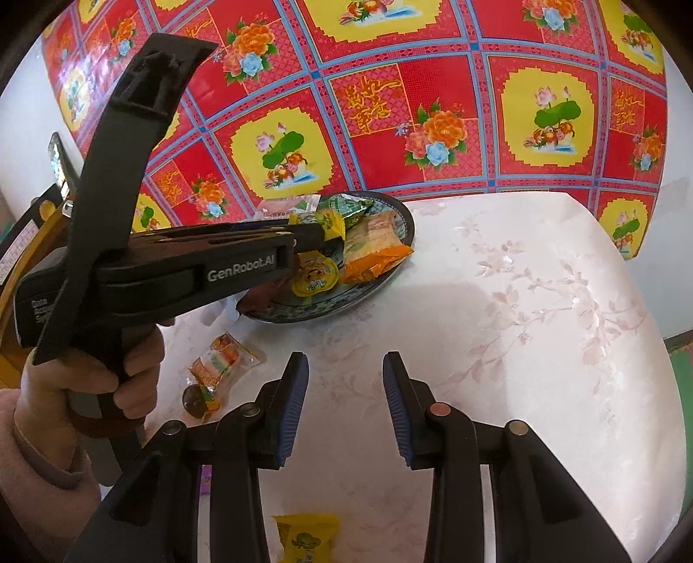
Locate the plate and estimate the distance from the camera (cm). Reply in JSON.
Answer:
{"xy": [402, 216], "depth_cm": 22.6}

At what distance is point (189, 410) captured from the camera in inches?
6.34

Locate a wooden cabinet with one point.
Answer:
[10, 321]

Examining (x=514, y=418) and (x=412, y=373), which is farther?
(x=412, y=373)

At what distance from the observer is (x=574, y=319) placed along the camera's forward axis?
0.120 m

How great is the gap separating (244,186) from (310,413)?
273mm

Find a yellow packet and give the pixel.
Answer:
(305,537)

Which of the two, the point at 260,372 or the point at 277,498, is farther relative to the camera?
the point at 260,372

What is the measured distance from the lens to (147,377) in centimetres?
9.9

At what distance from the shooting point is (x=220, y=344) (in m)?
0.180

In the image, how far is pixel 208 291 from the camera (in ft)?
0.259

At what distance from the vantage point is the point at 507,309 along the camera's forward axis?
0.146 meters

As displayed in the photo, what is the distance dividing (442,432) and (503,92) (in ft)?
0.878

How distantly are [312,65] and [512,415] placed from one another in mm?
303

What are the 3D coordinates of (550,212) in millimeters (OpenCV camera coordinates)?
(188, -72, 186)

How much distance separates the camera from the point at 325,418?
0.143 metres

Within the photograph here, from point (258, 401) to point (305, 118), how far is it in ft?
0.831

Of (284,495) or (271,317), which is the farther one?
(271,317)

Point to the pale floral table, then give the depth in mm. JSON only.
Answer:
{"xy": [541, 325], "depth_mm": 129}

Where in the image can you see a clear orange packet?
(216, 368)

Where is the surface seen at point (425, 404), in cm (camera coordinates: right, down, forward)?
(2.7, 4.0, 8.4)

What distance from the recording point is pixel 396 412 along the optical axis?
0.299 ft
